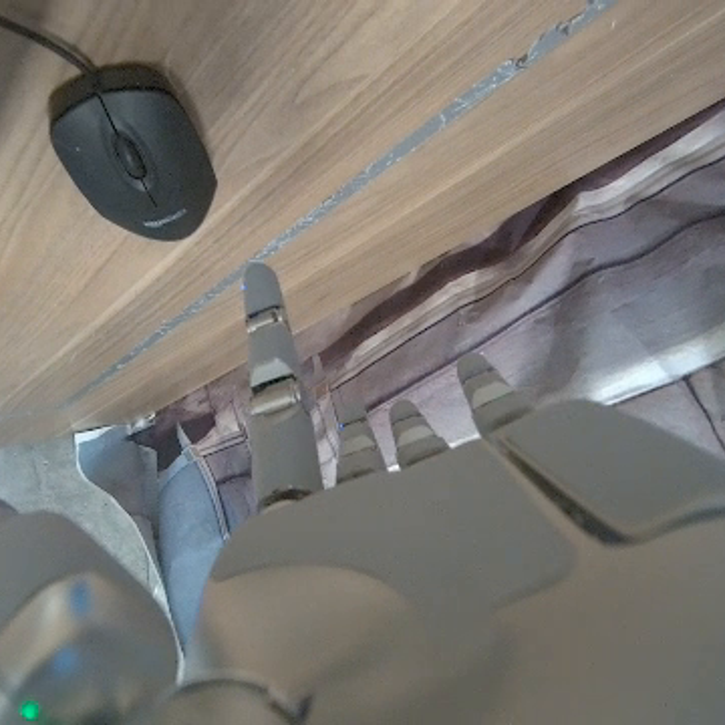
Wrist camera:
The mouse lies at roughly 7.2 inches from the camera.
Tip to tip, the mouse measures about 3.2 inches.
In reality, the mouse is 2.2 inches wide.
